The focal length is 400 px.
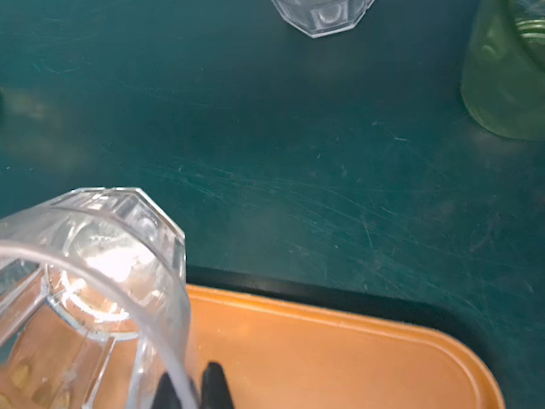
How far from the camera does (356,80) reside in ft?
0.92

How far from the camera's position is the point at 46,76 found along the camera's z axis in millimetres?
332

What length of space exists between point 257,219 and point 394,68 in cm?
12.6

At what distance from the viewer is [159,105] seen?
1.006 ft

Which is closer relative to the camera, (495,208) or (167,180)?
(495,208)

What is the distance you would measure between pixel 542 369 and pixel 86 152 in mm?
320

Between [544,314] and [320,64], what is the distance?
0.587ft

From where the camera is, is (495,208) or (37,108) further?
(37,108)

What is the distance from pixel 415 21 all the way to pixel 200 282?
214 mm

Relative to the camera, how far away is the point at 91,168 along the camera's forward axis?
31.7 cm

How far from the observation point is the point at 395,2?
10.89 inches

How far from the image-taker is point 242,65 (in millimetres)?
295

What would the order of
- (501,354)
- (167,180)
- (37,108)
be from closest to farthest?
1. (501,354)
2. (167,180)
3. (37,108)

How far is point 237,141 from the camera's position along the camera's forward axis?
0.959 ft

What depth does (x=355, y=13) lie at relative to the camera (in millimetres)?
265

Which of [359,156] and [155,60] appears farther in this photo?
[155,60]

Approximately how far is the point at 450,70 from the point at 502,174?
63 mm

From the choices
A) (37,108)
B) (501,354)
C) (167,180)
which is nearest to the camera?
(501,354)

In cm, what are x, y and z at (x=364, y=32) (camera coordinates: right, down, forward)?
(5.8, -10.8, 28.0)

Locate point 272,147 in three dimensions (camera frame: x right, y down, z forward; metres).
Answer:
(-0.002, -0.039, 0.288)

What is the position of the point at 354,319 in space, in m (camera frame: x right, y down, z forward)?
(0.044, 0.061, 0.263)

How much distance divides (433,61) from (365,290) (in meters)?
0.14

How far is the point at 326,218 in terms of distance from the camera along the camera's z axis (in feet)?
0.92
